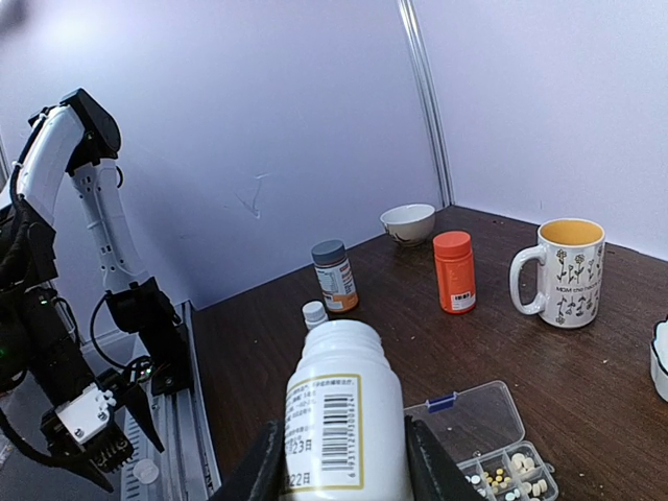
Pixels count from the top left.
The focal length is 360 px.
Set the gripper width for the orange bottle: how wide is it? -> About 2.0 inches across.
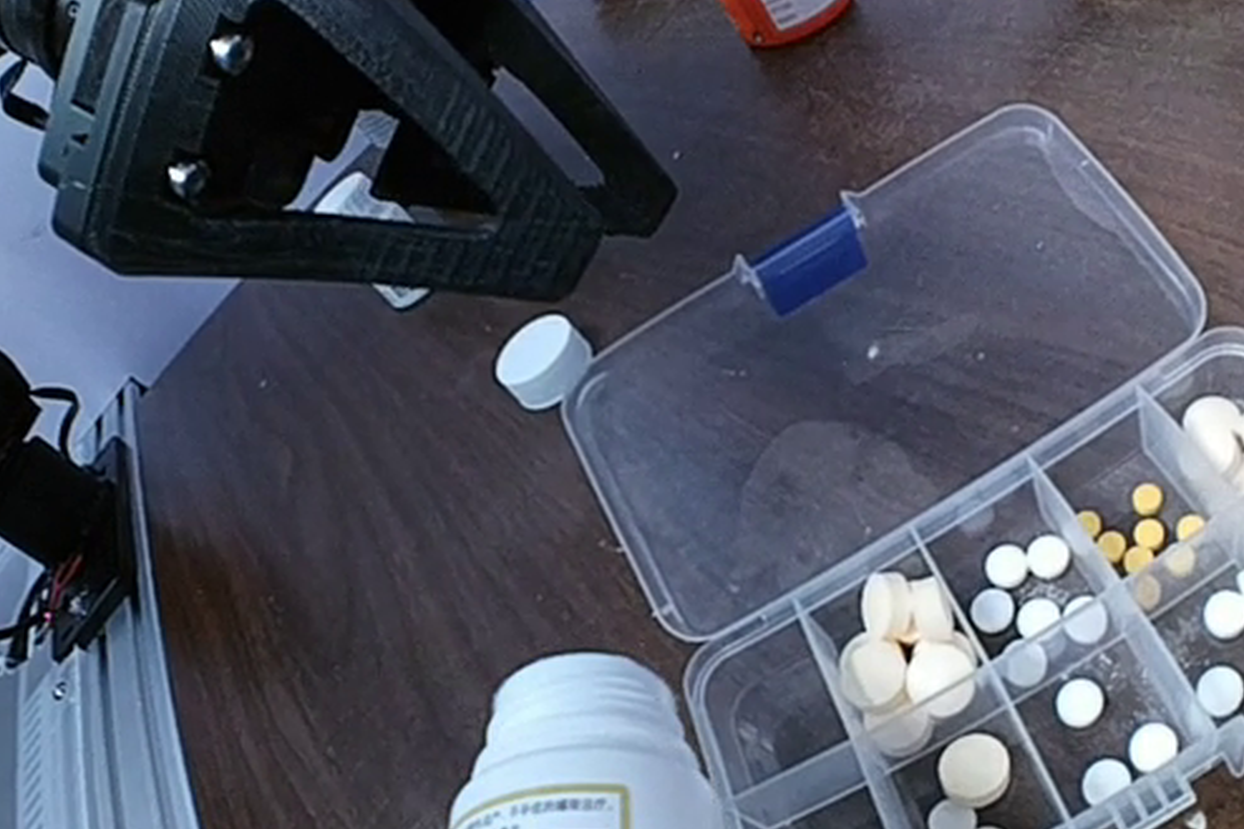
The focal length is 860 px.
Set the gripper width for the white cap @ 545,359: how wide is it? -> About 1.1 inches across.
